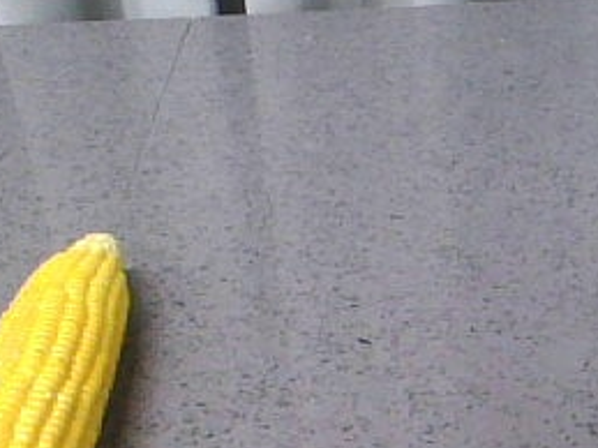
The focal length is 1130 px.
Query: Find the depth of pixel 160,349. (in cm)
Result: 46.6
Query: Can you tell how far pixel 202,368 is from the camera? (in cm)
Result: 45.1
Query: What depth would a depth sensor at the camera report for pixel 571,377? (in cm)
Result: 42.7
Query: How distant is pixel 144,308 from pixel 335,208? (in cm)
Result: 11.1
Query: Calculate the distance from pixel 243,255 to pixel 520,190. (in cm)
Result: 13.9
Query: please estimate depth for pixel 520,190
(in cm)
Result: 54.7
Query: How much distance separates the camera from pixel 335,208? (in cm)
Result: 54.7
